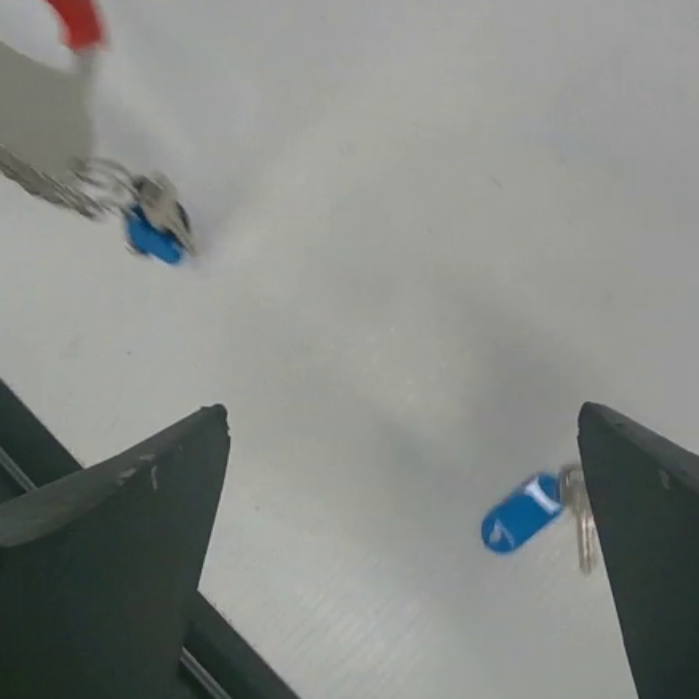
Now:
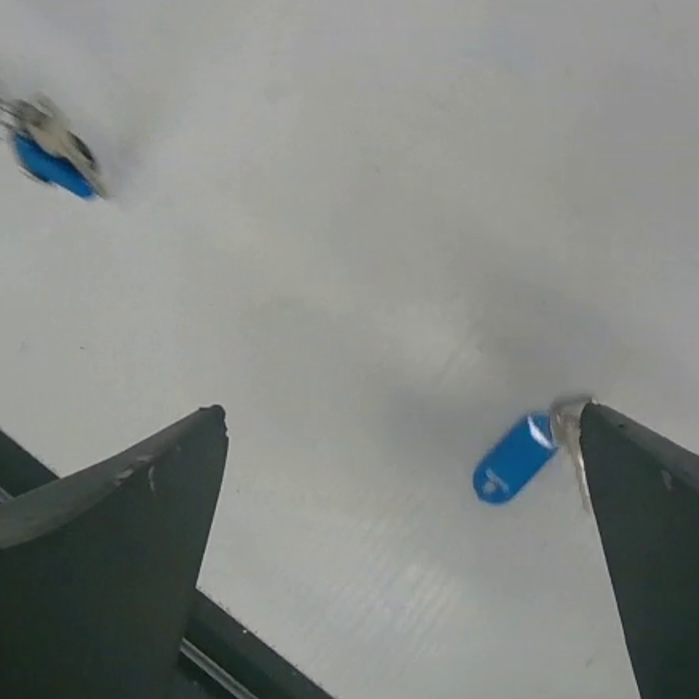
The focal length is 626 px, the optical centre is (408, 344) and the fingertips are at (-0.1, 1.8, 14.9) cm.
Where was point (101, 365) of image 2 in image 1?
[141, 381]
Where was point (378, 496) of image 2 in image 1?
[386, 532]
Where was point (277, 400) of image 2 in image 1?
[297, 430]
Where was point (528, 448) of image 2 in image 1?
[536, 506]
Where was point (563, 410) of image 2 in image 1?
[572, 475]
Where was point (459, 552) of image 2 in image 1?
[458, 594]
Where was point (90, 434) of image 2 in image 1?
[118, 434]
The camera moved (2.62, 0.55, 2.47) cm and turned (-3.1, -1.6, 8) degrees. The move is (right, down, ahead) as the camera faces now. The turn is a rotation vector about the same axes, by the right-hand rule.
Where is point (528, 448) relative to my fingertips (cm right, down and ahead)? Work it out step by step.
Match in image 1: (536, 506)
Lens distortion: small
Without the rotation = (536, 506) rotated by (3.1, 1.6, -8) degrees = (572, 451)
Shift in x = 572 − 528 = 44 px
Pixels from centre = 572 − 408 = 164 px
Depth = (focal length × move right − pixels from centre × move ahead) ÷ shift = (626 × 2.62 − 164 × 2.47) ÷ 44 = (1640.12 − 405.08) ÷ 44 = 1235.04 ÷ 44 = 28.1 cm
Right of the camera = (x − centre x) × depth ÷ focal length = (528 − 408) × 28.1 ÷ 626 = 5.4 cm
Down from the camera = (y − centre y) × depth ÷ focal length = (448 − 344) × 28.1 ÷ 626 = 4.7 cm
From the fingertips = (right, down, depth) − fingertips = (5.4, 4.7, 28.1) − (-0.1, 1.8, 14.9) = (5.5, 2.9, 13.2) cm
Between the fingers? no
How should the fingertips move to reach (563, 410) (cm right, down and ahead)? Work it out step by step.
Match in image 1: (572, 475)
Lens distortion: small
Without the rotation = (572, 475) rotated by (3.1, 1.6, -8) degrees = (604, 416)
Shift in x = 604 − 563 = 41 px
Pixels from centre = 604 − 408 = 196 px
Depth = (focal length × move right − pixels from centre × move ahead) ÷ shift = (626 × 2.62 − 196 × 2.47) ÷ 41 = (1640.12 − 484.12) ÷ 41 = 1156 ÷ 41 = 28.2 cm
Right of the camera = (x − centre x) × depth ÷ focal length = (563 − 408) × 28.2 ÷ 626 = 7.0 cm
Down from the camera = (y − centre y) × depth ÷ focal length = (410 − 344) × 28.2 ÷ 626 = 3.0 cm
From the fingertips = (right, down, depth) − fingertips = (7.0, 3.0, 28.2) − (-0.1, 1.8, 14.9) = (7.1, 1.2, 13.3) cm
Between the fingers? no
